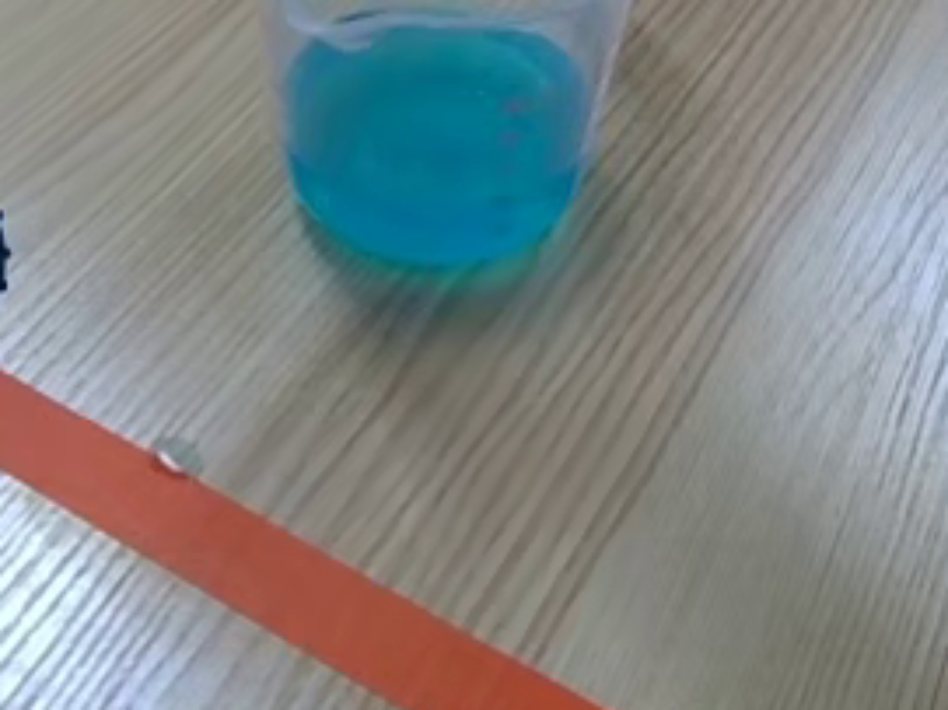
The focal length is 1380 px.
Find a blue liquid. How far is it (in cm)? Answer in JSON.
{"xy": [432, 138], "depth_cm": 30.7}
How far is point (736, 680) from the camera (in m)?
0.267
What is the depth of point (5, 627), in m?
0.270
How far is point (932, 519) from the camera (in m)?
0.293
